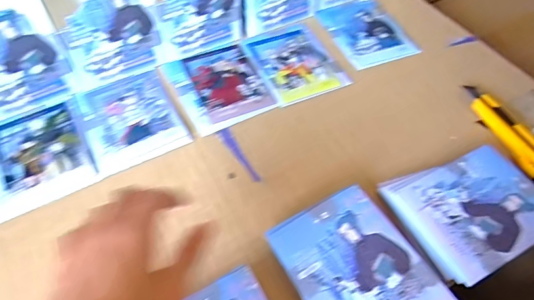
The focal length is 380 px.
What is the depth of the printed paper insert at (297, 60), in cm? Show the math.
Edge pixels: (242, 42), (351, 82)
Physical span ≈ 16.7 cm
Apparent span = √((351 − 242)² + (82 − 42)²) = 116 px
Distance = focal length × physical span / apparent span = 380 × 16.7 / 116 = 54.7 cm
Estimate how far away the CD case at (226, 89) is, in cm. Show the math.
Edge pixels: (180, 101), (255, 71)
Physical span ≈ 11.1 cm
Apparent span = √((255 − 180)² + (101 − 71)²) = 81 px
Distance = focal length × physical span / apparent span = 380 × 11.1 / 81 = 52.1 cm
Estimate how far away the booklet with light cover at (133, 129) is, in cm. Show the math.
Edge pixels: (87, 140), (174, 106)
Physical span ≈ 11.8 cm
Apparent span = √((174 − 87)² + (140 − 106)²) = 93 px
Distance = focal length × physical span / apparent span = 380 × 11.8 / 93 = 48.2 cm
